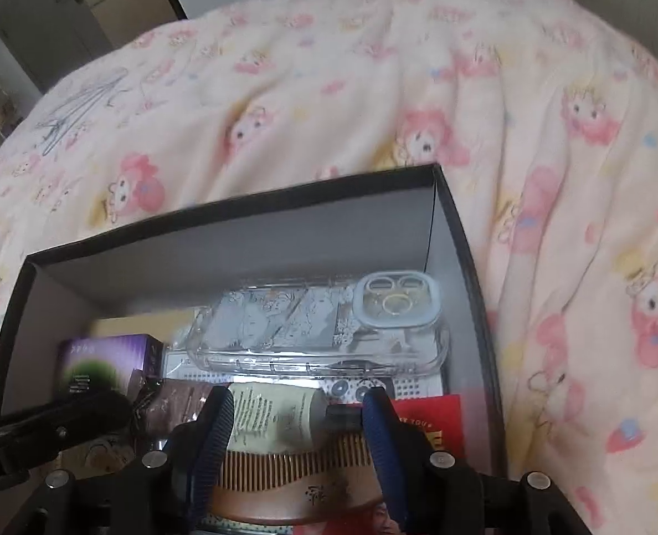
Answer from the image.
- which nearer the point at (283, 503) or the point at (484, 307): The point at (484, 307)
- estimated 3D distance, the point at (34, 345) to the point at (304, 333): 0.214 meters
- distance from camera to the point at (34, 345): 0.186 meters
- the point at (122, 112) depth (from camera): 0.531 meters
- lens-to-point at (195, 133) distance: 0.316 meters
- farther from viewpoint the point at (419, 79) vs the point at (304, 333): The point at (419, 79)
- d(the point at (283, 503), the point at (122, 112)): 0.693 meters
